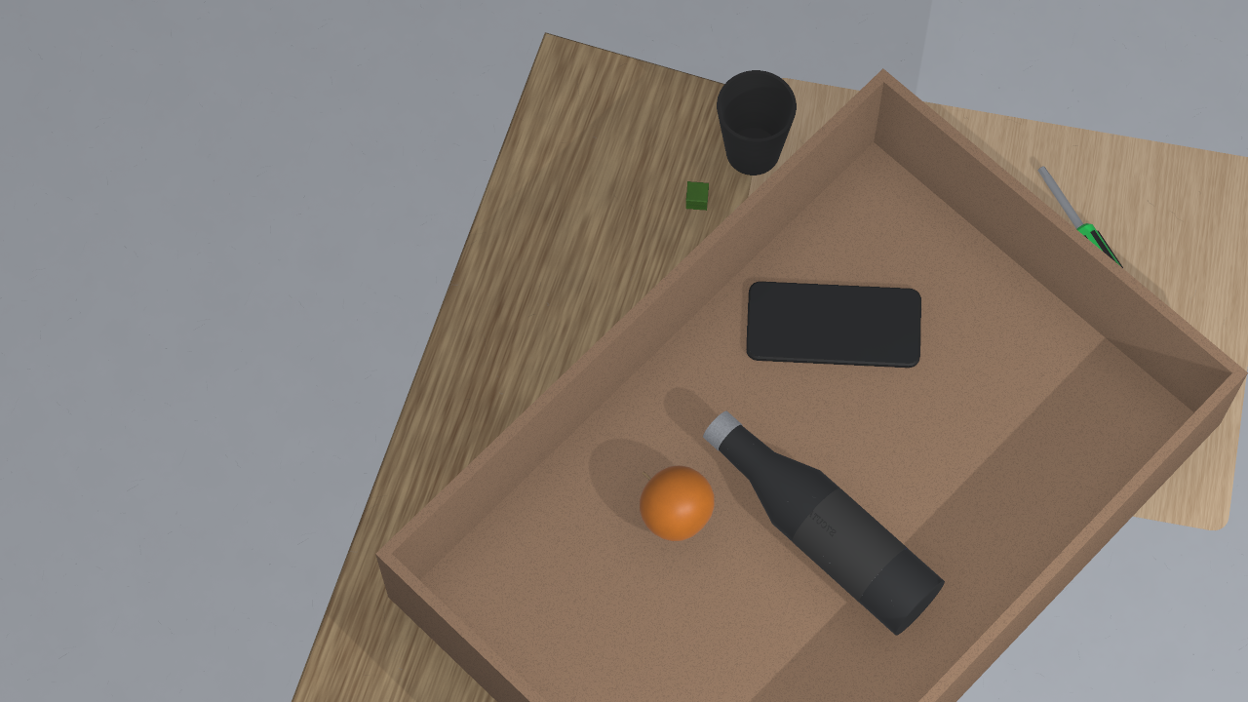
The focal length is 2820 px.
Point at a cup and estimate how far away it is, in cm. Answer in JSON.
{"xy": [755, 120], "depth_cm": 249.9}
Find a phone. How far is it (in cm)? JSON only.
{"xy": [834, 324], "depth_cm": 243.1}
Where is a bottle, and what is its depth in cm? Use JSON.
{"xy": [831, 528], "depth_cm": 231.0}
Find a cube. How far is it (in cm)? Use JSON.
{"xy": [697, 195], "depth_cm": 246.9}
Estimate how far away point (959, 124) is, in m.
2.51
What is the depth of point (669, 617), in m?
2.34
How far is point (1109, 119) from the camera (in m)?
3.35
